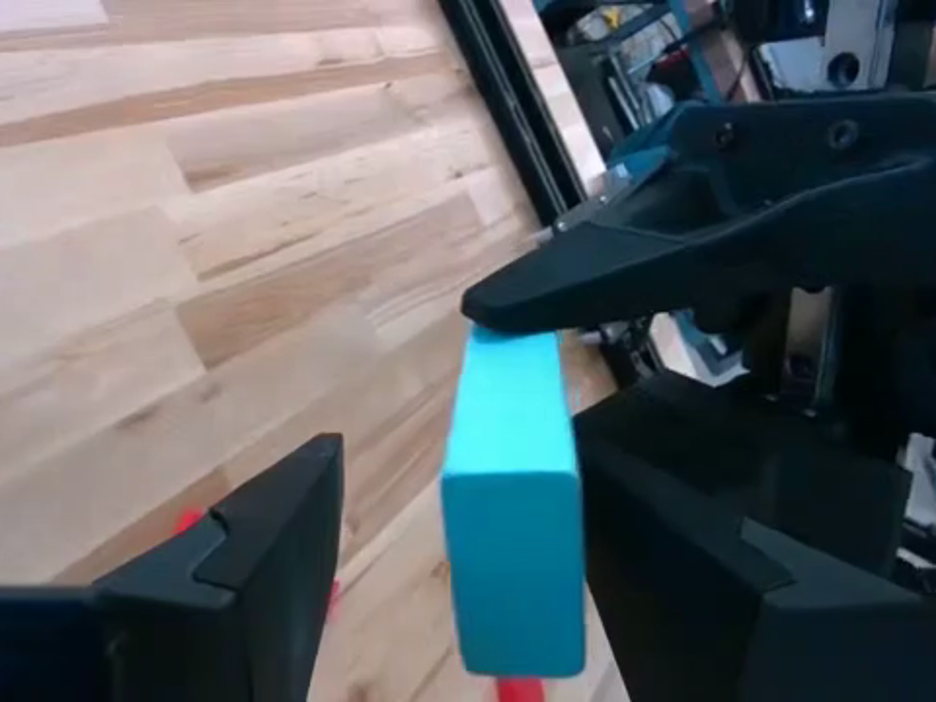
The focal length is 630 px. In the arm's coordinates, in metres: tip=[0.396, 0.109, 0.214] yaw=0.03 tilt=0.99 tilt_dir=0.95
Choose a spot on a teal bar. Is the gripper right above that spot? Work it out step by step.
Teal bar: pixel (515, 502)
Going straight down, the gripper lands at: (71, 548)
Offset right in the image ≈ -0.016 m (measured parallel to the ground, though from here the point appears right of the landing spot)
Offset up in the image ≈ -0.011 m (measured parallel to the ground, though from here the point appears above the landing spot)
Image right, in the arm's axes = (cos(yaw), sin(yaw)) = (cos(0.03), sin(0.03)) = (1.000, 0.030)
Image up, in the arm's axes = (-sin(yaw), cos(yaw)) = (-0.030, 1.000)
Move = offset right · image right + offset up · image up = -0.016 · (1.000, 0.030) + (-0.011) · (-0.030, 1.000) = (-0.016, -0.011) m
Goal = tip + move = (0.396, 0.109) + (-0.016, -0.011) = (0.380, 0.098) m
Distance to move = √((-0.016)² + (-0.011)²) = 0.019 m
Lined up (within 0.02 m)? 0.019 < 0.02, so yes
